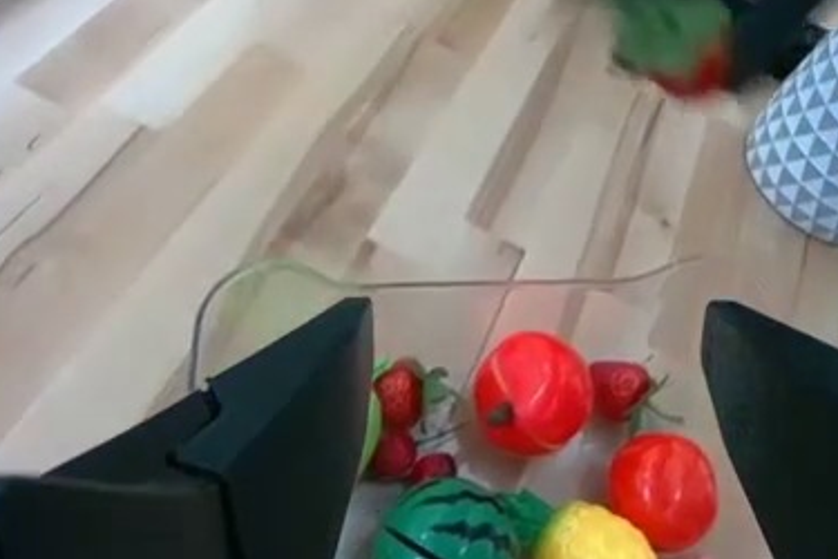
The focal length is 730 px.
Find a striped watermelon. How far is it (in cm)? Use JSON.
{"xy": [448, 546], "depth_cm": 28.1}
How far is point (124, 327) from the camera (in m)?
0.351
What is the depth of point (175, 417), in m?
0.068
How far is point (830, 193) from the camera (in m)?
0.481
